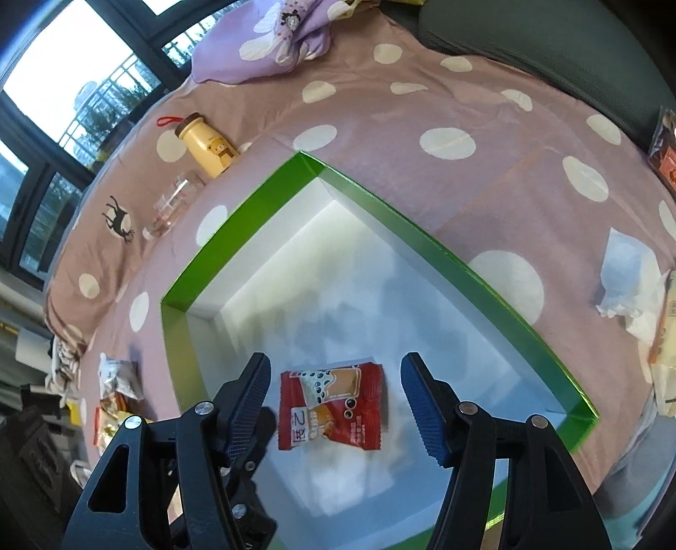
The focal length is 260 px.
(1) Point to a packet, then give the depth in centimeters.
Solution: (333, 406), 17 centimeters
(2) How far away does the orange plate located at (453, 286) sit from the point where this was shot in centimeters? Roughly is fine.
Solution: I can't find the orange plate in this picture.
